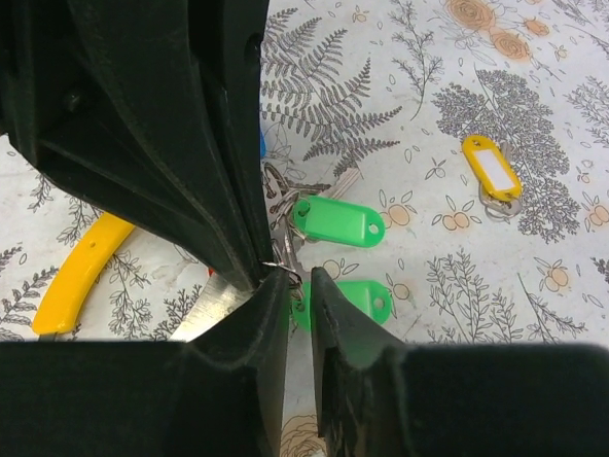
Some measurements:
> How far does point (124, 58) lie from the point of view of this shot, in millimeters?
Maybe 66 mm.
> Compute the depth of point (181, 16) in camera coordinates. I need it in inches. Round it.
The depth is 3 in.
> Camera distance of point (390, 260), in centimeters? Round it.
21 cm.
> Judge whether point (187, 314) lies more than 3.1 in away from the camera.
yes
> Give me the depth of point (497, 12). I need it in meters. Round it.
I'd estimate 0.31 m.
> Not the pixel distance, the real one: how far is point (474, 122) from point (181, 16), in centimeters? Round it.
Straight line: 23 cm.
